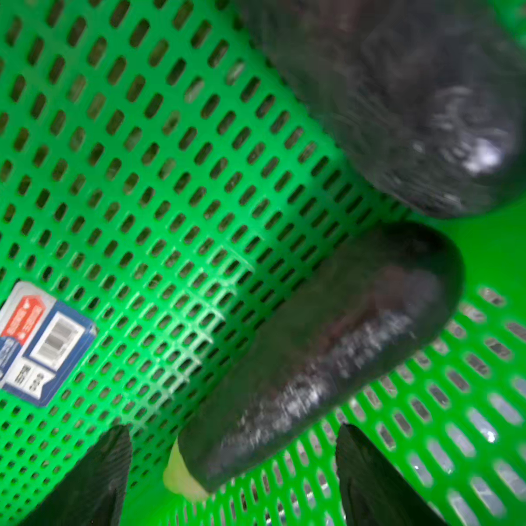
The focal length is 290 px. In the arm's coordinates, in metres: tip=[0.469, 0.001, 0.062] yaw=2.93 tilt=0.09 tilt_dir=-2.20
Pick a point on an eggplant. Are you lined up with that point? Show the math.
Eggplant: at (376, 303)
Spot straight below the gripper: (228, 345)
Error right in the picture ≈ 0.051 m
Error up in the picture ≈ 0.033 m
Picture right, in the arm's axes = (cos(yaw), sin(yaw)) = (cos(2.93), sin(2.93)) = (-0.978, 0.210)
Picture up, in the arm's axes = (-sin(yaw), cos(yaw)) = (-0.210, -0.978)
Move = error right × picture right + error up × picture up = 0.051 × (-0.978, 0.210) + 0.033 × (-0.210, -0.978) = (-0.057, -0.022) m
New position = tip + move = (0.469, 0.001) + (-0.057, -0.022) = (0.412, -0.021) m
Length of the move = √((-0.057)² + (-0.022)²) = 0.061 m
Lined up (within 0.02 m)? 0.061 ≥ 0.02, so no
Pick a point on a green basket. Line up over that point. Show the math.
Green basket: at (83, 148)
Spot straight below the gripper: (228, 345)
Error right in the picture ≈ -0.051 m
Error up in the picture ≈ 0.080 m
Picture right, in the arm's axes = (cos(yaw), sin(yaw)) = (cos(2.93), sin(2.93)) = (-0.978, 0.210)
Picture up, in the arm's axes = (-sin(yaw), cos(yaw)) = (-0.210, -0.978)
Move = error right × picture right + error up × picture up = -0.051 × (-0.978, 0.210) + 0.080 × (-0.210, -0.978) = (0.033, -0.089) m
New position = tip + move = (0.469, 0.001) + (0.033, -0.089) = (0.502, -0.088) m
Length of the move = √(0.033² + (-0.089)²) = 0.095 m
Already lined up (within 0.02 m)? 0.095 ≥ 0.02, so no
